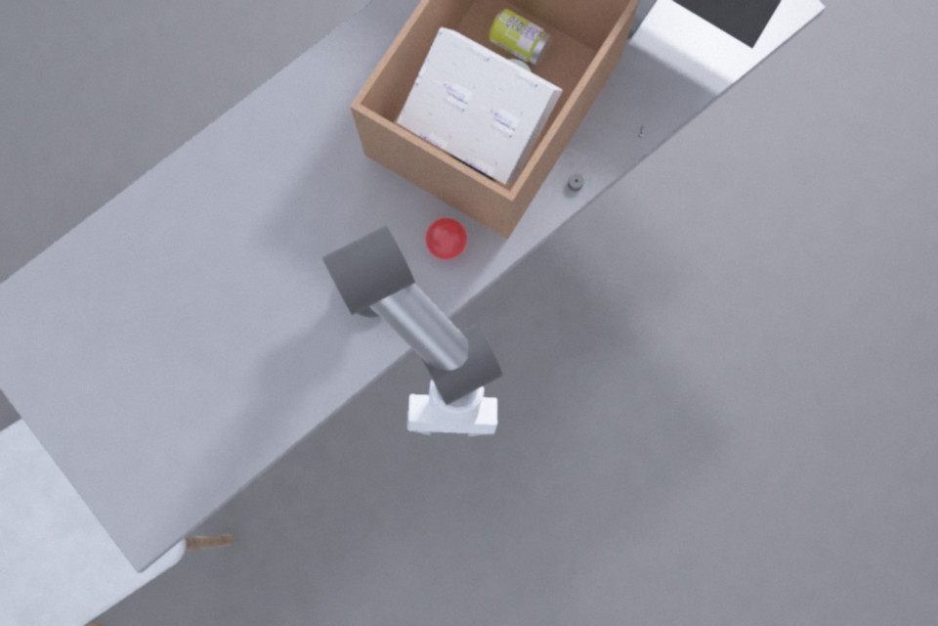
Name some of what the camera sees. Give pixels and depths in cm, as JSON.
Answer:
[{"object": "box", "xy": [478, 106], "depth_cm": 158.9}]

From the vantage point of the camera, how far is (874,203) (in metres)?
2.67

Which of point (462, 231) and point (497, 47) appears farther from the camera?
point (497, 47)

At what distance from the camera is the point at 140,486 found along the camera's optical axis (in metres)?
1.67

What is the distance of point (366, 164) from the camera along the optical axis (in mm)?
1784

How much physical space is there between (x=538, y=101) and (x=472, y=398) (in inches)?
19.79

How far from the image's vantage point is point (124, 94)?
2.75 metres

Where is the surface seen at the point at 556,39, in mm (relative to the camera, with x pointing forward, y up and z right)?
(1826, 502, 161)

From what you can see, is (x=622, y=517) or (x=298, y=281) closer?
(x=298, y=281)

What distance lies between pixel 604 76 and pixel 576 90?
0.18 meters

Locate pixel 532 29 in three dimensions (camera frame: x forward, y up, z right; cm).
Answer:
(176.4, 50.2, 11.4)

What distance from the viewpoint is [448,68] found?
62.67 inches

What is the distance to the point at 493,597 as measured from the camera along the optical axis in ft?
8.13

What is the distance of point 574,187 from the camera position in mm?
1751

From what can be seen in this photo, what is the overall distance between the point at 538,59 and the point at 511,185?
0.23 metres

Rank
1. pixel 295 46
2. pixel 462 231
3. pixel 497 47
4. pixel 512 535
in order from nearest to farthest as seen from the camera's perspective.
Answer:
pixel 462 231, pixel 497 47, pixel 512 535, pixel 295 46

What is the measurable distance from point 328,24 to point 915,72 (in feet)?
5.36

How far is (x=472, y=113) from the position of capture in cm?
159.5
